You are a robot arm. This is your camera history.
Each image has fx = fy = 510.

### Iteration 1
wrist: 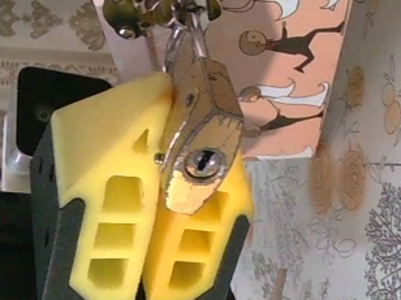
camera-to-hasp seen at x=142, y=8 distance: 6 inches
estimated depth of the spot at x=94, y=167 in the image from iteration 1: 5 inches

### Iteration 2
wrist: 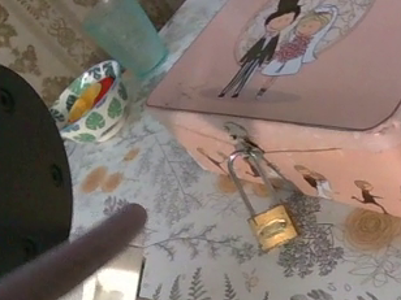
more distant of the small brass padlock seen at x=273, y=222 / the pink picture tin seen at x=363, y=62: The small brass padlock
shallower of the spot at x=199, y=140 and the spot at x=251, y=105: The spot at x=251, y=105
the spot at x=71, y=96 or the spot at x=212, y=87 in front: The spot at x=212, y=87

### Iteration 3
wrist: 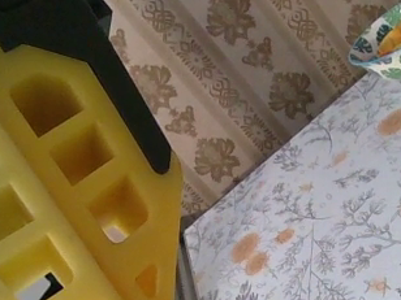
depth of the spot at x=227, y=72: 28 inches
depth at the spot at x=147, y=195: 4 inches
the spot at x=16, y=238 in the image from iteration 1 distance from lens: 7 inches
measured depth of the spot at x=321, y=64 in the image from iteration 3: 28 inches
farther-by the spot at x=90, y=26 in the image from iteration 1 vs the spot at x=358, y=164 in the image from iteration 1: 19 inches
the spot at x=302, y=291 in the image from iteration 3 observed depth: 16 inches
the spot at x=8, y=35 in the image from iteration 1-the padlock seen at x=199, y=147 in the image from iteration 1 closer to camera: The padlock seen at x=199, y=147 in the image from iteration 1
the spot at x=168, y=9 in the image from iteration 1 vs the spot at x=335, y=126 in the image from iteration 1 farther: The spot at x=335, y=126 in the image from iteration 1
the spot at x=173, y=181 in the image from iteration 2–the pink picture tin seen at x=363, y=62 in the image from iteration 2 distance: 10 inches
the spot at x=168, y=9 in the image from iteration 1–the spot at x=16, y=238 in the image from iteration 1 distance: 4 inches
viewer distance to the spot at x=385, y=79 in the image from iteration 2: 11 inches
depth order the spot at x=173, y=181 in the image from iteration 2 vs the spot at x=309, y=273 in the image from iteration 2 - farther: The spot at x=173, y=181 in the image from iteration 2
